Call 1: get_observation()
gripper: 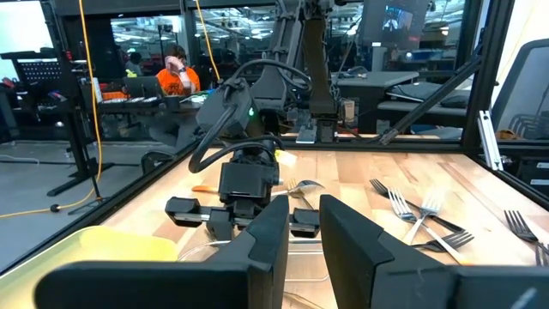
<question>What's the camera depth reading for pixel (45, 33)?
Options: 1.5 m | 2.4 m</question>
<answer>2.4 m</answer>
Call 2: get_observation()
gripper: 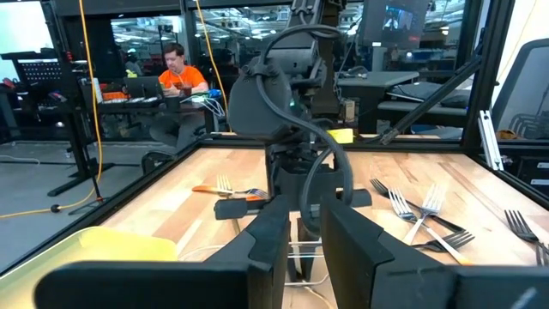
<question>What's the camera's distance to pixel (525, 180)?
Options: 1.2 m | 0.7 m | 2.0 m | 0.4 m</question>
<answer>0.7 m</answer>
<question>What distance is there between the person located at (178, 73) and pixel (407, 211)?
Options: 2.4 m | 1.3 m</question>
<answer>2.4 m</answer>
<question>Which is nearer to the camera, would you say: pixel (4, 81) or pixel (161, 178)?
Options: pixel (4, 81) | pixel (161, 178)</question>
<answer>pixel (161, 178)</answer>
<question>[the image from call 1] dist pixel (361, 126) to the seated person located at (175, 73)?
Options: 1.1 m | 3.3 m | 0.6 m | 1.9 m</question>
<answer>1.9 m</answer>
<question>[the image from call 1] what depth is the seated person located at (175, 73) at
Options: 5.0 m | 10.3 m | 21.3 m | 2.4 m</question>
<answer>2.4 m</answer>
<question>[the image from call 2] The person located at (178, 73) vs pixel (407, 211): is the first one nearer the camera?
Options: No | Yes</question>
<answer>No</answer>
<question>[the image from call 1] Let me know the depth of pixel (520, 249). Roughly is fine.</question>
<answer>0.4 m</answer>
